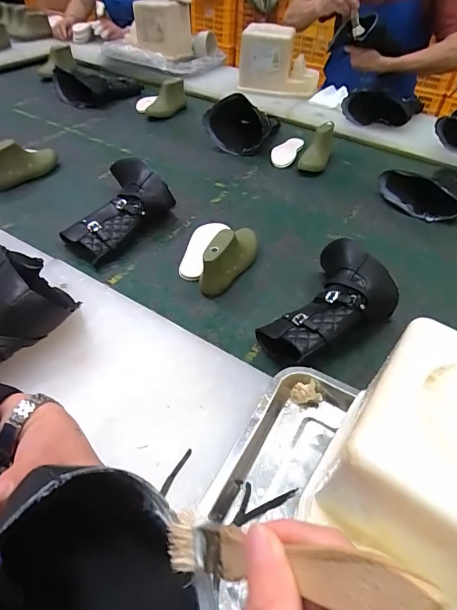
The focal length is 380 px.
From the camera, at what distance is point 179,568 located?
200 mm

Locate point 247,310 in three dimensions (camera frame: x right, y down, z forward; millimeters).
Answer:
(32, 10, 633)

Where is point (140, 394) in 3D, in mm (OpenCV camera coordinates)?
(-106, 107, 459)

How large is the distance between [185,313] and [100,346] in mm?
153

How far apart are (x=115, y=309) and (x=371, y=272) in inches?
14.93

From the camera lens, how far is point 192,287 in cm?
65.7

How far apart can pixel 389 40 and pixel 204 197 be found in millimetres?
840

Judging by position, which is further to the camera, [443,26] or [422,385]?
[443,26]

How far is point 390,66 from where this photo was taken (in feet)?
3.94

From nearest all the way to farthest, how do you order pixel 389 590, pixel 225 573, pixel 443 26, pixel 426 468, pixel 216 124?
pixel 389 590
pixel 225 573
pixel 426 468
pixel 216 124
pixel 443 26

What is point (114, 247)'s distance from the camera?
2.256 feet

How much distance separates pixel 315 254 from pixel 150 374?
423mm

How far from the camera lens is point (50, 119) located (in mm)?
1072

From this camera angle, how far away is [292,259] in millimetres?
726

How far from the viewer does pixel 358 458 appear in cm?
24.8

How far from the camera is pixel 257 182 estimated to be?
918mm

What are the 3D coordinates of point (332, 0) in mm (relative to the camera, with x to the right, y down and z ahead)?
(317, -922, 1160)

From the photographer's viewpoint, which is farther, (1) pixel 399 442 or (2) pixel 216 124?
(2) pixel 216 124

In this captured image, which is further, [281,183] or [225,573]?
[281,183]

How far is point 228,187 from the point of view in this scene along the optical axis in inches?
34.96

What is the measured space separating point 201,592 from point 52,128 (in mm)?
1147

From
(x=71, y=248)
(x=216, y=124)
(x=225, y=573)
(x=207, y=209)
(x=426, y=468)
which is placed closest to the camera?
(x=225, y=573)

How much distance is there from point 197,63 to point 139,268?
997mm
